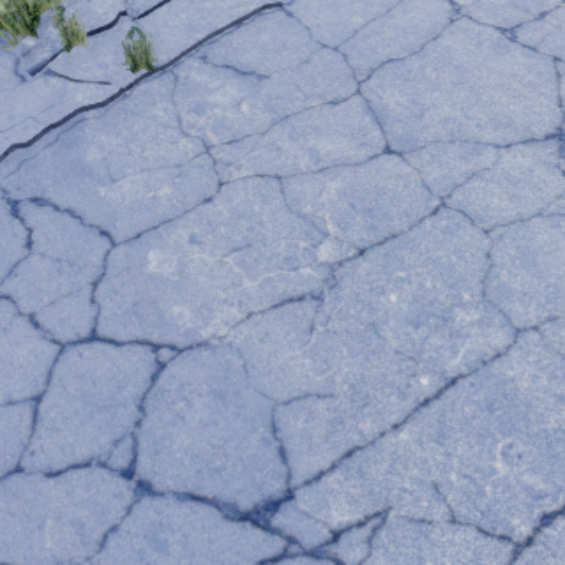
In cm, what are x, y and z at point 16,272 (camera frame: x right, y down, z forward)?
(-154, -5, 309)

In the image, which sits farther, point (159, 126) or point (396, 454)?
point (159, 126)

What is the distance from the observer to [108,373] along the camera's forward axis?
2.75 metres

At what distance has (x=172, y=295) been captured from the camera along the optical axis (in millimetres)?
2978

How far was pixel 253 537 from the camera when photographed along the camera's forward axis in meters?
2.35

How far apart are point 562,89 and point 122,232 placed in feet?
8.89

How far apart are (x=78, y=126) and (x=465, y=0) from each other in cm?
274

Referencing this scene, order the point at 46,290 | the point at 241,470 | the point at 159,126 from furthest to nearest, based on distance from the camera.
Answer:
the point at 159,126
the point at 46,290
the point at 241,470

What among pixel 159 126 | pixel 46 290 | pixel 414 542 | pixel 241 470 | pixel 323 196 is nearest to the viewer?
pixel 414 542

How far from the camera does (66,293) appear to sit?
301 cm

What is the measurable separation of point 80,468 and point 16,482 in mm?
311

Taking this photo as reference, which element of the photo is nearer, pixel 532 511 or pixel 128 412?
pixel 532 511

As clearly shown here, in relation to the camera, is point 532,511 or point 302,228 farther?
point 302,228

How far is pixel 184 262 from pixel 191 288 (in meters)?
0.18

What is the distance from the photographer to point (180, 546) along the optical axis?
2.33 metres

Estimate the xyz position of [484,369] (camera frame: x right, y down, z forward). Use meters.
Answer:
(0.90, 0.41, 2.72)

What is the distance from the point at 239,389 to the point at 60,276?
1239 mm

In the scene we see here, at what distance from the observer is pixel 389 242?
122 inches

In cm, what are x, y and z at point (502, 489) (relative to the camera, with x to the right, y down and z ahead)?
(89, 86, 244)

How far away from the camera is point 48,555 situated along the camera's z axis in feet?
7.60

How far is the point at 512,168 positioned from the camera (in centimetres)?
332

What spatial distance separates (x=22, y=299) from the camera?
3.00m

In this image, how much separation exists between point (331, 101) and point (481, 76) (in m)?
0.91
